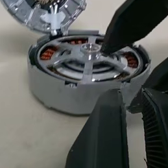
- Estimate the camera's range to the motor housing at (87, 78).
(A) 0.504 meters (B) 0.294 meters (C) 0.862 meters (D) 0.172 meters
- D
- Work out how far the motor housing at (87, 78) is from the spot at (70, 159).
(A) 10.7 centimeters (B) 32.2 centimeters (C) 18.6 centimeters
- A
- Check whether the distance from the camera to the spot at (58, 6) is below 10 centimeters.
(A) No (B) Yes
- A
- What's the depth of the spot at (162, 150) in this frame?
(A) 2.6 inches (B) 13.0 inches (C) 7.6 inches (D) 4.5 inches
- A
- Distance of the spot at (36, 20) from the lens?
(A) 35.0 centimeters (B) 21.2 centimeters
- B
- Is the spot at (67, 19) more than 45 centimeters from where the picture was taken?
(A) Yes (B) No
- B
